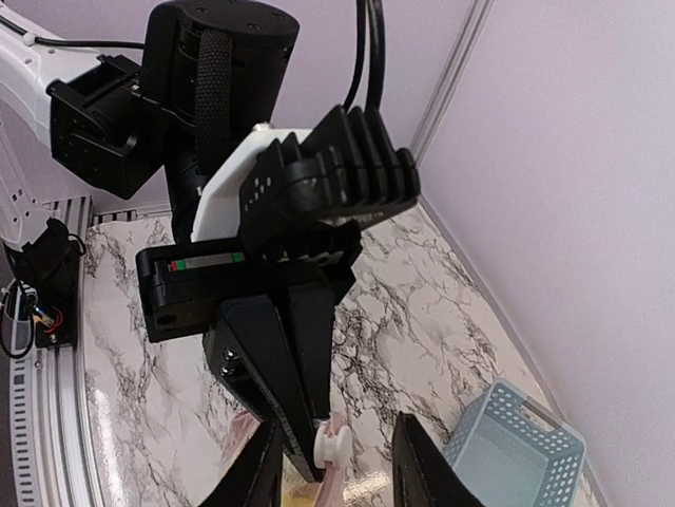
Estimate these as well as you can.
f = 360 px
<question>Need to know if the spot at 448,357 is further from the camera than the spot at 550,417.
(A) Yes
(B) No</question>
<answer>A</answer>
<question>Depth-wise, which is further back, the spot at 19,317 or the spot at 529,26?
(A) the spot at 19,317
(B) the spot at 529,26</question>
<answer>B</answer>
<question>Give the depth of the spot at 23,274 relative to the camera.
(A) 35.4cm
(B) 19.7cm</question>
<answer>A</answer>
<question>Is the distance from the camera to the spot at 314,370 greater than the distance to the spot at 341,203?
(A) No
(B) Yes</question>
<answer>B</answer>
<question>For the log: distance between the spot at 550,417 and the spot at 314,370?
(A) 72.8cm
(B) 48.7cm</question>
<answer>B</answer>
